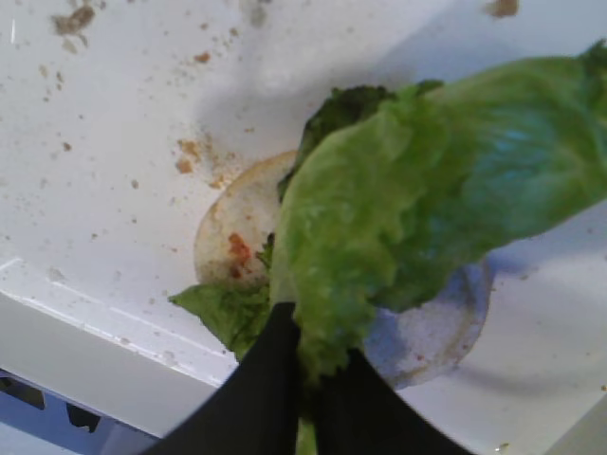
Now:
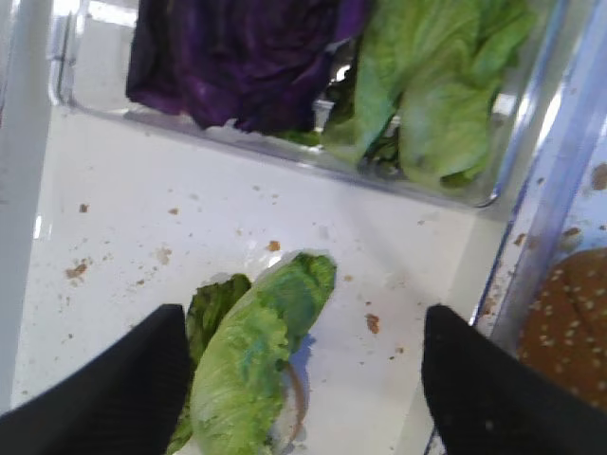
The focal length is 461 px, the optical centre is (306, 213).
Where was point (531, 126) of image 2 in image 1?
out of view
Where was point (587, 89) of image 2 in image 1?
out of view
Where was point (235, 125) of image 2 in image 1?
out of view
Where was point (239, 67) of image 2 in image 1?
out of view
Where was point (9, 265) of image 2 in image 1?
out of view
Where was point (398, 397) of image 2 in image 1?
out of view
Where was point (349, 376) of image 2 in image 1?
[568, 278]
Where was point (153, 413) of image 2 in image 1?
on the gripper
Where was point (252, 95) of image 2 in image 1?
out of view
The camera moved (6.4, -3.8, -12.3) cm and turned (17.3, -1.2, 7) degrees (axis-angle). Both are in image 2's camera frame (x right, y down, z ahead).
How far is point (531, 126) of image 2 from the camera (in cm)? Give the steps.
Same point in image 1: out of view, so can't triangulate
Depth by eye: about 21.9 cm
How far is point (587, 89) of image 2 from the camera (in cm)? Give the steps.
Same point in image 1: out of view, so can't triangulate
Depth by eye: about 21.4 cm
